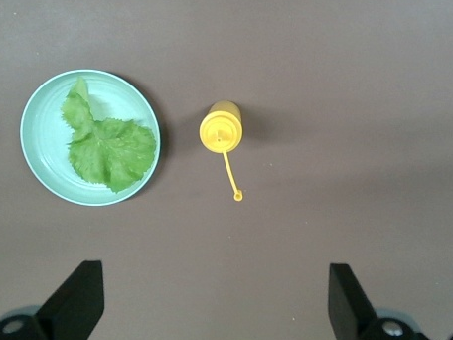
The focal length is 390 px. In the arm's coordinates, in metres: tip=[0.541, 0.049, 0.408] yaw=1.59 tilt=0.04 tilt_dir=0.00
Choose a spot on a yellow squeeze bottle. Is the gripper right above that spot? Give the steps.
Yellow squeeze bottle: pixel (221, 127)
Where the gripper would land: (232, 148)
Offset right in the image ≈ -0.013 m
Offset up in the image ≈ 0.024 m
Image right, in the arm's axes = (cos(yaw), sin(yaw)) = (cos(1.59), sin(1.59)) = (-0.019, 1.000)
Image up, in the arm's axes = (-sin(yaw), cos(yaw)) = (-1.000, -0.019)
Move = offset right × image right + offset up × image up = -0.013 × (-0.019, 1.000) + 0.024 × (-1.000, -0.019) = (-0.024, -0.013) m
New position = tip + move = (0.541, 0.049) + (-0.024, -0.013) = (0.517, 0.036) m
Distance to move = √((-0.024)² + (-0.013)²) = 0.027 m
Lined up (within 0.02 m)? 0.027 ≥ 0.02, so no
